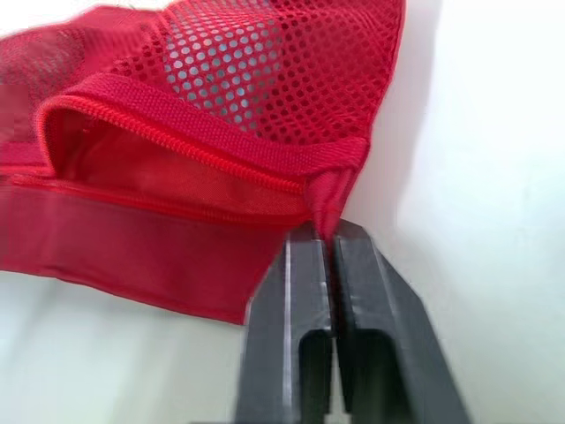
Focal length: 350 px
sensor-to-zip @ (184, 147) distance (inches) = 3.9
lens-to-spot at (84, 29) distance (inches) = 6.3
the spot at (528, 204) distance from lens (inches) = 3.9
3D dist the zip @ (184, 147) to the spot at (111, 27) (inches) = 4.2
the spot at (111, 27) vs the spot at (84, 207) nearer = spot at (84, 207)
distance between the spot at (84, 29) and the spot at (63, 196) (inches) = 3.6
